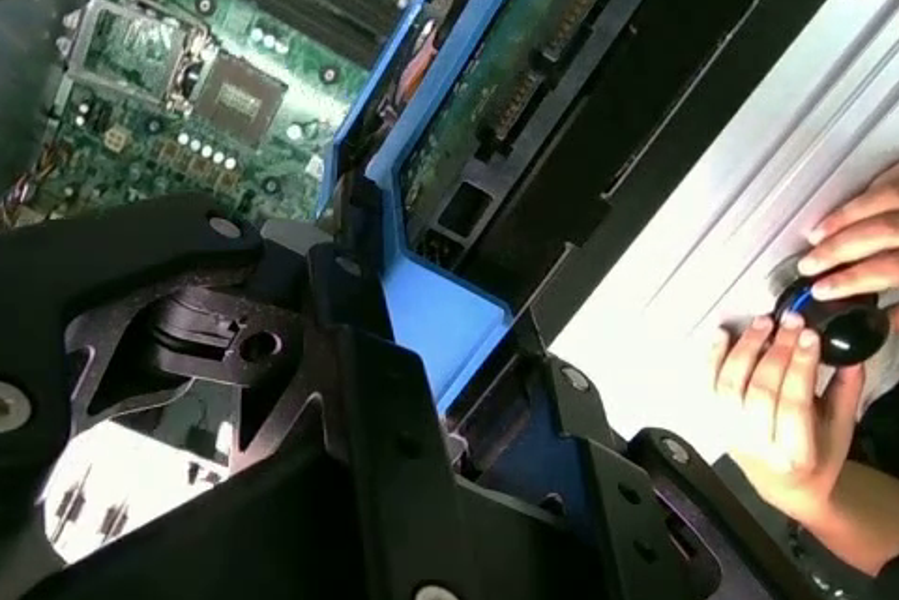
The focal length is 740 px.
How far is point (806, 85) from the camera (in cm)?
42.9
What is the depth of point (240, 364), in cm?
11.0
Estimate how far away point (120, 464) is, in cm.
56.3
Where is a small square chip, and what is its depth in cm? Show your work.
Location: (238, 98)
Opposite edges: (205, 82), (274, 117)
Apparent size = sqrt((274 - 205)^2 + (117 - 82)^2) = 77 px
True size ≈ 4.2 cm
Distance = focal length * true size / apparent size = 740 * 4.2 / 77 = 40.4 cm
